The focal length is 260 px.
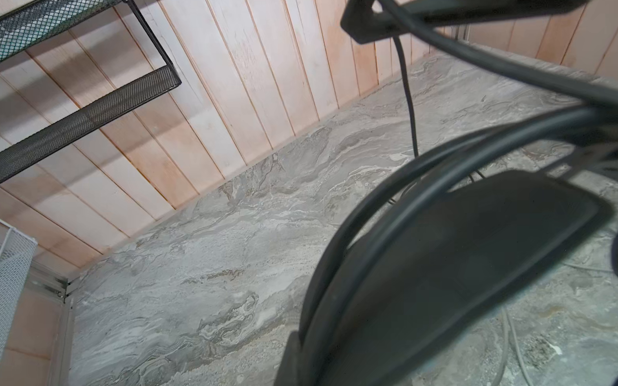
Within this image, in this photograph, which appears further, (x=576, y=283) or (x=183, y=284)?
(x=183, y=284)

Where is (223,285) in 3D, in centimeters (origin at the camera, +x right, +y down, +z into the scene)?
(-14.9, 15.1, 46.0)

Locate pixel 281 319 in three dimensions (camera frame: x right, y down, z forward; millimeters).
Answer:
(-42, 179, 397)

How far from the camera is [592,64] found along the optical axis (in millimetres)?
576

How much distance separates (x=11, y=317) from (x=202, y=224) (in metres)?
0.289

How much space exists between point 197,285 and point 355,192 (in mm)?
330

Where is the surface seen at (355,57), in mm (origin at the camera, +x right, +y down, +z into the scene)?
(118, -323, 673)

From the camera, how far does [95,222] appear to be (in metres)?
0.575

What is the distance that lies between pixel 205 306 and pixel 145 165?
1.030ft

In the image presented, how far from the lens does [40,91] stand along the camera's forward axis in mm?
428

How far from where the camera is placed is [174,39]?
479mm

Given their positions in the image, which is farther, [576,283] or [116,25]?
[116,25]

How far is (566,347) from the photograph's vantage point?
29.8 cm

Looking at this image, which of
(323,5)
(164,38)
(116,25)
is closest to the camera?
(116,25)

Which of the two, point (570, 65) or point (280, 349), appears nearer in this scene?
point (280, 349)

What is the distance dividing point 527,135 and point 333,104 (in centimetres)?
68.5

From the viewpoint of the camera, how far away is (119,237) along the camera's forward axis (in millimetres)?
616

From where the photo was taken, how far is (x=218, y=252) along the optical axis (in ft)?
1.661

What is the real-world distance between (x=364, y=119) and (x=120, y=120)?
512mm

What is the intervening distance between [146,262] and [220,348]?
0.260m

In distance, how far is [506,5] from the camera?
0.091 metres

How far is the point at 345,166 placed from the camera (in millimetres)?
557

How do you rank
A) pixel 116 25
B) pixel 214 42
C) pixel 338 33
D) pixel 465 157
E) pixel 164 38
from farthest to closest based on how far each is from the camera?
pixel 338 33 → pixel 214 42 → pixel 164 38 → pixel 116 25 → pixel 465 157
